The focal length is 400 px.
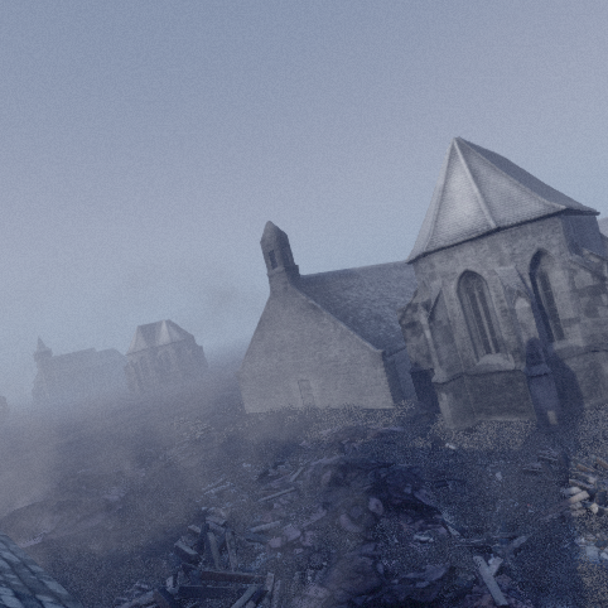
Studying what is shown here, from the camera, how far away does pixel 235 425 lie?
27130 mm

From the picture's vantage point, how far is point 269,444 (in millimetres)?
20964

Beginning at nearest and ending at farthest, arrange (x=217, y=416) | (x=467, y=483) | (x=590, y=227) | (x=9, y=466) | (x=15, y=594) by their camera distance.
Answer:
(x=15, y=594)
(x=467, y=483)
(x=590, y=227)
(x=217, y=416)
(x=9, y=466)

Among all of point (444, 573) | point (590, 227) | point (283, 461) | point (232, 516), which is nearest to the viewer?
point (444, 573)

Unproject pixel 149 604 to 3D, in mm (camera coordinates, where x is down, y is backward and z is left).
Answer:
(7371, -9748, 3784)

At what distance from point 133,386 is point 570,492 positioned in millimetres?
75983

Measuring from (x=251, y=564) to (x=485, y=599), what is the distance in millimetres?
5855

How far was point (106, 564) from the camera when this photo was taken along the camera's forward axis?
12597 mm

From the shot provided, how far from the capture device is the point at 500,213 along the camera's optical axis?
15592mm

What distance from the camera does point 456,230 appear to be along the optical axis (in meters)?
16.3

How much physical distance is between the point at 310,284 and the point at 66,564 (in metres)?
20.3

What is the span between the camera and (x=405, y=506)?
11.5 meters

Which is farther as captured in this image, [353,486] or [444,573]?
[353,486]

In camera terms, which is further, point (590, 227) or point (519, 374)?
point (590, 227)

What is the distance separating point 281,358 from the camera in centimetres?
2857

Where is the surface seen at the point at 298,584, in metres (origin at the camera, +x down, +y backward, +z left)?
(6.52, -9.29, 0.14)

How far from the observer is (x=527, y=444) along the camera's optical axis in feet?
43.5

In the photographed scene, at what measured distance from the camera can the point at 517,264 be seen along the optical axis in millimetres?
15098

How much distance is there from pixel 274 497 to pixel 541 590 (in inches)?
355

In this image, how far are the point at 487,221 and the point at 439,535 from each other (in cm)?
1105

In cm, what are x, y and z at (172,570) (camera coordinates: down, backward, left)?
(752, -1123, 371)

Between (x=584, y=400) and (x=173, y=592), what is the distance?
595 inches

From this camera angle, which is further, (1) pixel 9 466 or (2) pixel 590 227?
(1) pixel 9 466
